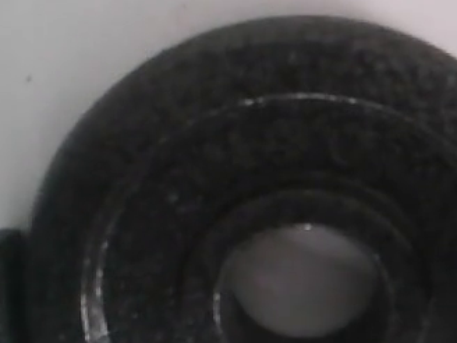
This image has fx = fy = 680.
end effector tip to the black plate seen at (435, 209) distance ... 2.9 centimetres
